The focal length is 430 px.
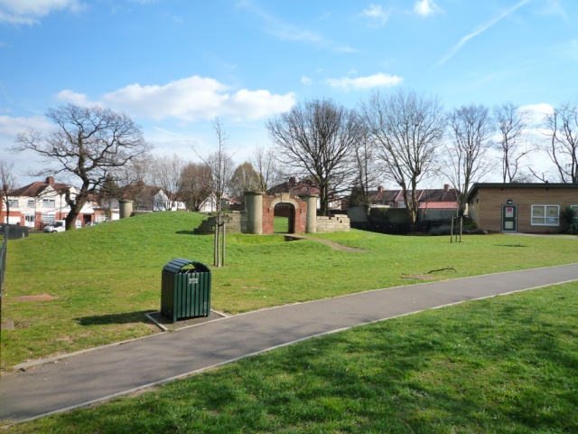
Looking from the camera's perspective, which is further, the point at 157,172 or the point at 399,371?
the point at 157,172

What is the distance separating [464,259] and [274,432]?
16.4 m

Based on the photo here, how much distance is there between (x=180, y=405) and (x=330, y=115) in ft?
152

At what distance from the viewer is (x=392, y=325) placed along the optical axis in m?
6.92

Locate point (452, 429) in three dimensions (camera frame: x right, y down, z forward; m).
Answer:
(1.39, 1.82, 3.68)

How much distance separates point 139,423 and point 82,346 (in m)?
3.17

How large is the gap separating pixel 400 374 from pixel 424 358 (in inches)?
25.1

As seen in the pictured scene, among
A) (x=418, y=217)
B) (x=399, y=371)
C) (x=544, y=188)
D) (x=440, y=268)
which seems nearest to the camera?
(x=399, y=371)

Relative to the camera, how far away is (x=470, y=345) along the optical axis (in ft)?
18.9

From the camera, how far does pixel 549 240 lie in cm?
2684

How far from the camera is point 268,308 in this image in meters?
8.67

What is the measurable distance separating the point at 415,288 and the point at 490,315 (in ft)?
10.9

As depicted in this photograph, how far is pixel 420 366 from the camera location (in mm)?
5035

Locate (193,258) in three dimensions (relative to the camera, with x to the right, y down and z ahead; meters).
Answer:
(-4.15, 1.79, 18.78)

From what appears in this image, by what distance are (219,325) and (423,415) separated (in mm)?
4323

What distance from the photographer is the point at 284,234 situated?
27375 millimetres

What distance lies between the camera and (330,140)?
48.4 meters

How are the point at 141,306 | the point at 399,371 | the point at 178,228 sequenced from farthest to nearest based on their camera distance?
the point at 178,228 → the point at 141,306 → the point at 399,371

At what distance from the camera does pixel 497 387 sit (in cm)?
450

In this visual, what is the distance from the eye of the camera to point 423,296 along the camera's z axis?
32.3ft

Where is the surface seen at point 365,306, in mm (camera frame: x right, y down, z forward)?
(1559, 1817, 8805)

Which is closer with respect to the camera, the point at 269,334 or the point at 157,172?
the point at 269,334

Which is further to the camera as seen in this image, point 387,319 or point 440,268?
point 440,268
